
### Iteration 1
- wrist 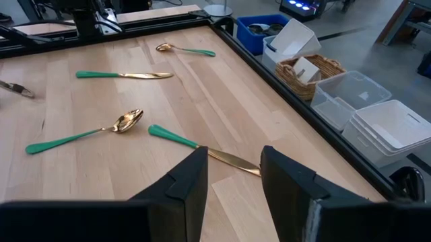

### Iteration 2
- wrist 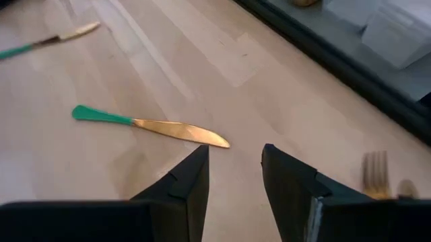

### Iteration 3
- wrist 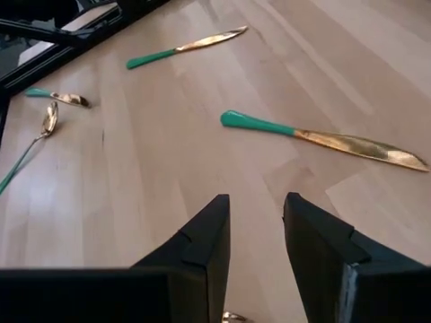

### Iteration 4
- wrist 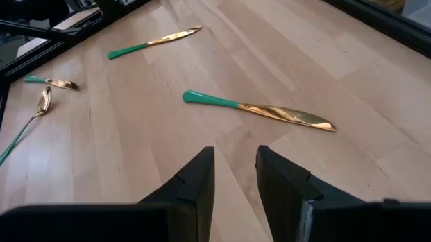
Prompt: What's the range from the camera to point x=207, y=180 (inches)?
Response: 3.1 in

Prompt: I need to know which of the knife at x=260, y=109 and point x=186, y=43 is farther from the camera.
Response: point x=186, y=43

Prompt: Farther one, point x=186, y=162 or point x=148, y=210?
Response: point x=186, y=162

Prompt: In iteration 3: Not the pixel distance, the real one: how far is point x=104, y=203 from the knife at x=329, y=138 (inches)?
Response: 11.4 in

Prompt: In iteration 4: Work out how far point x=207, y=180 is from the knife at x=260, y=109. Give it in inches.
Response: 10.0 in

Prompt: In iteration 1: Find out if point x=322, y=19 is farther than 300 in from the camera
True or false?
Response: false

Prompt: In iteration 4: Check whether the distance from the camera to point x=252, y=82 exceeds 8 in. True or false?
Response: true

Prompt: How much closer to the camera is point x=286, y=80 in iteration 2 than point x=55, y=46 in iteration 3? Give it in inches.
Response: 15.1 in

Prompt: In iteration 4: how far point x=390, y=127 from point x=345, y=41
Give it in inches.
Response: 6.0 in

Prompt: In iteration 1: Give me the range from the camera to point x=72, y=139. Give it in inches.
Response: 15.4 in

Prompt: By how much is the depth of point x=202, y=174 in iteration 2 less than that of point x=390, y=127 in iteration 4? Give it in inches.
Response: 6.8 in

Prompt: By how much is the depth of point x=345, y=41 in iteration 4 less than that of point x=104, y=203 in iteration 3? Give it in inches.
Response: 2.0 in

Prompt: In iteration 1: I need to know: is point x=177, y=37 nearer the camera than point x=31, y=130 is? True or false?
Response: false

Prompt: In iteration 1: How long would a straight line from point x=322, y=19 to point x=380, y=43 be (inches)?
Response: 32.7 in

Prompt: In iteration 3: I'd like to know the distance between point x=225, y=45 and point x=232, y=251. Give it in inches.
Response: 12.8 in

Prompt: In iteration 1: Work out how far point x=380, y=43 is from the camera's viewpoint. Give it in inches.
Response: 108.4 in

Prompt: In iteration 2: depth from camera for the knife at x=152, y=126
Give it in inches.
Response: 10.9 in

